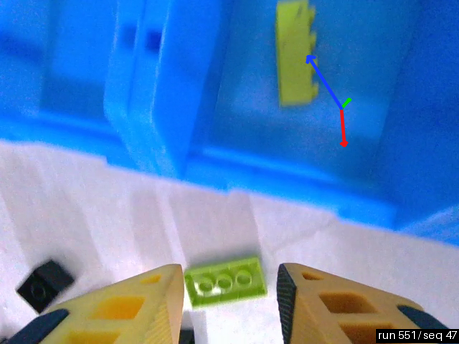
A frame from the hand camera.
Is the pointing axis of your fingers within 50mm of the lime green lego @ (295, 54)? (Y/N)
N
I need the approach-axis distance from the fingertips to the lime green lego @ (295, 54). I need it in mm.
126
